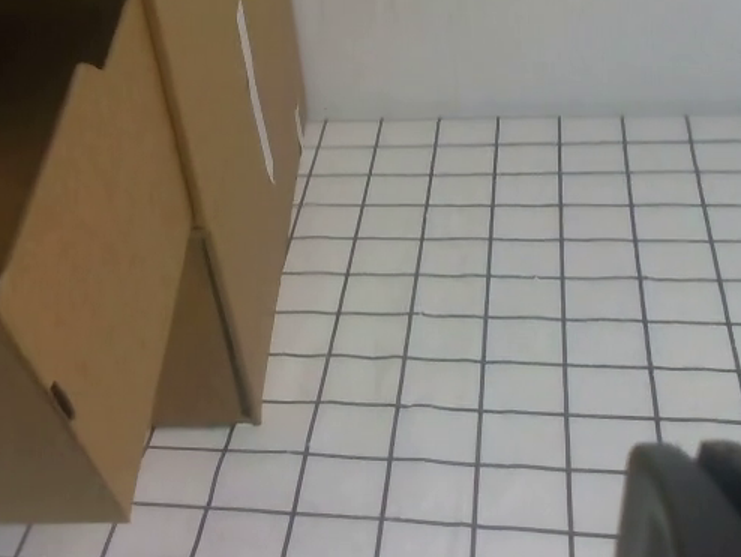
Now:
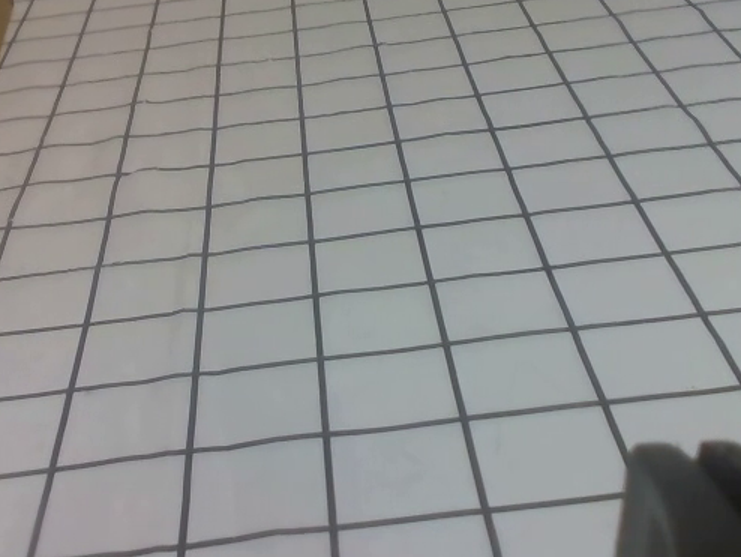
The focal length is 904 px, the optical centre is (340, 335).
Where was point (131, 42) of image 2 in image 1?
[407, 227]
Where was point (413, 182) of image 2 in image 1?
hidden
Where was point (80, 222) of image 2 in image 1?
[366, 462]
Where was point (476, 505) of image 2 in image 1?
out of view
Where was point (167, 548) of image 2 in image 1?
out of view
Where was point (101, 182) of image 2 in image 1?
[383, 412]
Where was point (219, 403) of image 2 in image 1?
out of view
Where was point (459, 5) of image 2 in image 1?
[727, 235]
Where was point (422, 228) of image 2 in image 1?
hidden
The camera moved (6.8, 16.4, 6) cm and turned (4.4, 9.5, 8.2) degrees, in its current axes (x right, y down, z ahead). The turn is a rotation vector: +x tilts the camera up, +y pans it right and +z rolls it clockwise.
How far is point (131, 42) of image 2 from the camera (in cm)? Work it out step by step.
In image 1: (407, 227)
Lens distortion: small
With the camera's turn undone = (407, 227) rotated by (-4.4, -9.5, -8.2) degrees = (246, 299)
Shift in y = 299 − 42 = 257 px
Pixels from centre = 299 − 335 = -36 px
Depth = (focal length × move down − pixels from centre × move ahead) ÷ shift = (904 × 16.4 − (-36) × 6) ÷ 257 = (14825.6 − (-216)) ÷ 257 = 15041.6 ÷ 257 = 58.5 cm
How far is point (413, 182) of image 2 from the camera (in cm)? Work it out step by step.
In image 1: hidden, so can't triangulate
Estimated depth ≈ 42.9 cm
